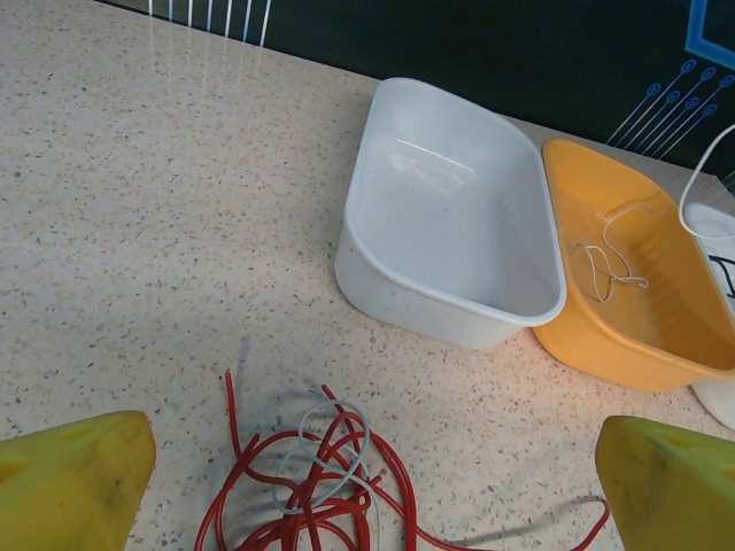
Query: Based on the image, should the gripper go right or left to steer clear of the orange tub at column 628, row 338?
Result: left
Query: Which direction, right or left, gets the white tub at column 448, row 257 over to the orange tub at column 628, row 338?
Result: right
